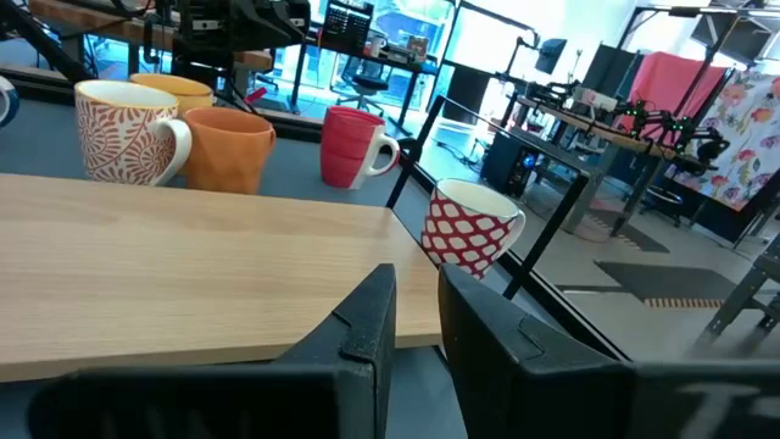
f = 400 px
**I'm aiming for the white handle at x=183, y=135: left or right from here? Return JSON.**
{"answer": "left"}

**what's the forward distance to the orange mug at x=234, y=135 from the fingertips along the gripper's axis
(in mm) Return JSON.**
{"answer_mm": 283}

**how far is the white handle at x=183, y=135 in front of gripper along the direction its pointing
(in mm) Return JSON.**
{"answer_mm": 266}

